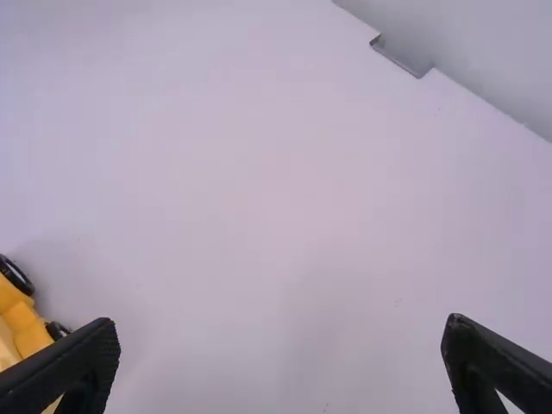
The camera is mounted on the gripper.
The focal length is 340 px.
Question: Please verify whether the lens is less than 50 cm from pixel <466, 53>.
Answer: Yes

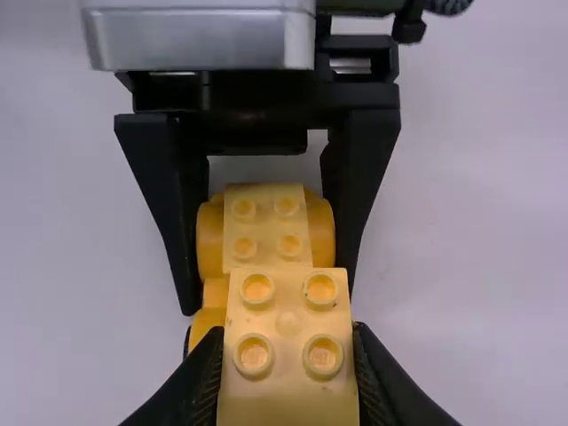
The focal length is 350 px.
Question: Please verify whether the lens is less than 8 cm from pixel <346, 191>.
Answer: No

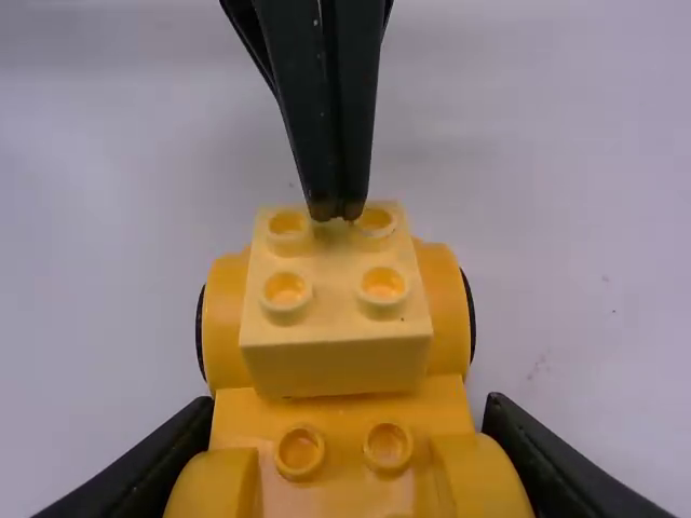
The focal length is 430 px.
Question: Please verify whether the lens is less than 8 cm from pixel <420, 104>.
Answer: No

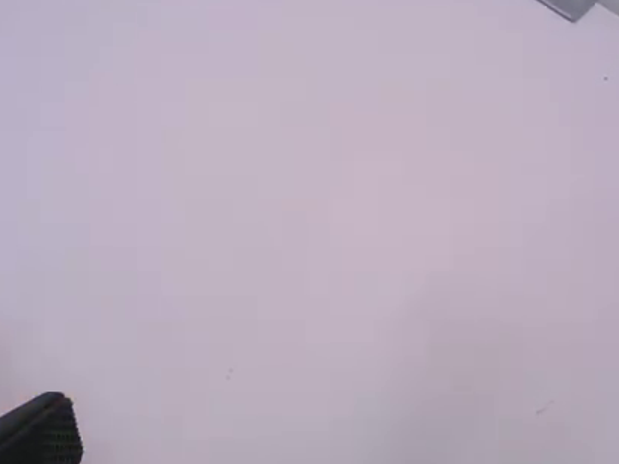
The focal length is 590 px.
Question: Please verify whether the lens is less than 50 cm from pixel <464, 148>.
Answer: Yes

